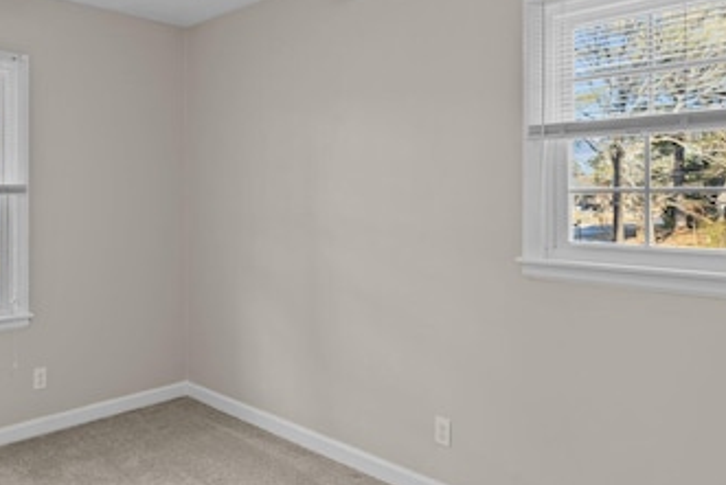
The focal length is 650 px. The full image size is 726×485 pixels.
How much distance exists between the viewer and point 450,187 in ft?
9.48

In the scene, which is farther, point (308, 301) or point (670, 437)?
point (308, 301)

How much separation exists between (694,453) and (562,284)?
653mm

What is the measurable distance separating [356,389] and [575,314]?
46.2 inches

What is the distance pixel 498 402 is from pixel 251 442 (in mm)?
1420

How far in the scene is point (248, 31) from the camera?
3654 millimetres

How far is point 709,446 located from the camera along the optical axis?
2333mm

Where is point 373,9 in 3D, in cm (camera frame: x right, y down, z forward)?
(4, -111, 307)

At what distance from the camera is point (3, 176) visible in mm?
3228

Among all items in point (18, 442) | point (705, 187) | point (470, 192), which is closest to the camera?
point (705, 187)

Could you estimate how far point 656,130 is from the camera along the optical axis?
2338 millimetres

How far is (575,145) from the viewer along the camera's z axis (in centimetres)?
261

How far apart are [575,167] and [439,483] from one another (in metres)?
1.46

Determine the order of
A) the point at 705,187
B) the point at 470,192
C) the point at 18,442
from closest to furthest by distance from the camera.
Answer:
the point at 705,187
the point at 470,192
the point at 18,442

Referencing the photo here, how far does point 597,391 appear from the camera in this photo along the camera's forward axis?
2545 mm

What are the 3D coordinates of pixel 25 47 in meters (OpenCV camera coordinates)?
(-1.81, -1.05, 3.21)

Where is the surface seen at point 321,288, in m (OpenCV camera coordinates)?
(-0.23, 0.23, 3.42)

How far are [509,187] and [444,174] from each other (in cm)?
31

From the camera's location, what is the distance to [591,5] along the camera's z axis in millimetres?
2474

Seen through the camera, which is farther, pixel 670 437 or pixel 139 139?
pixel 139 139

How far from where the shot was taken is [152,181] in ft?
12.9

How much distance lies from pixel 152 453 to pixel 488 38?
8.38 feet

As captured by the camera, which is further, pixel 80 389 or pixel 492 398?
pixel 80 389
